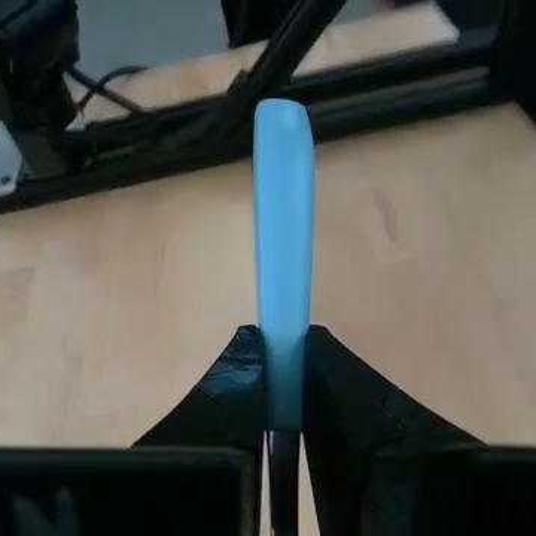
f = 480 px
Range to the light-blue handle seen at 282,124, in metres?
0.105 metres
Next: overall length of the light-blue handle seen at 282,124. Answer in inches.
2.8 inches
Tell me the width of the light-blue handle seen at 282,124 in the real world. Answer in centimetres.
1.2 centimetres
